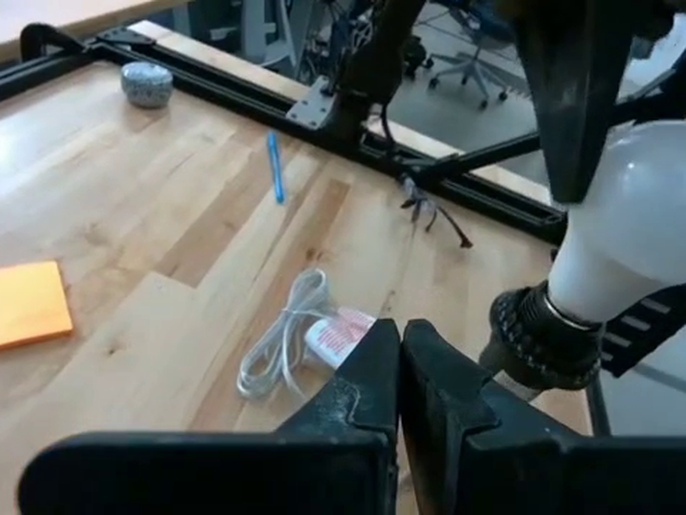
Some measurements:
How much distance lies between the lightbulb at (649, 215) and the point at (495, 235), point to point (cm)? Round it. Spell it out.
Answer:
Fifty centimetres.
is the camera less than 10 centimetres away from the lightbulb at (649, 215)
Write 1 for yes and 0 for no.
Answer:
0
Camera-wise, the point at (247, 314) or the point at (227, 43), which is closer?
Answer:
The point at (247, 314).
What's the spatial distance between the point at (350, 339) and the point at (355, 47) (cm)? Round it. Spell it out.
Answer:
Thirty-eight centimetres.
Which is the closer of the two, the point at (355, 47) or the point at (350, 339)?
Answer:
The point at (350, 339).
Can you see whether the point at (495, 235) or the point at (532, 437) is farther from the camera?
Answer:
The point at (495, 235).
